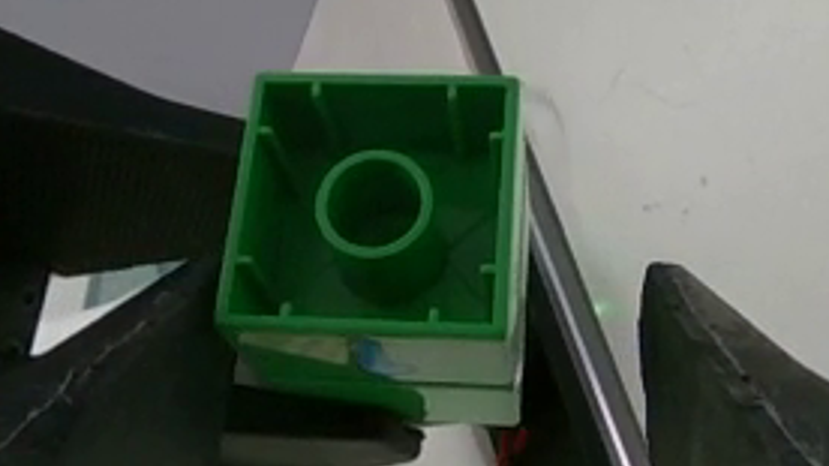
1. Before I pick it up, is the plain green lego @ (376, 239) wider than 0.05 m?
no
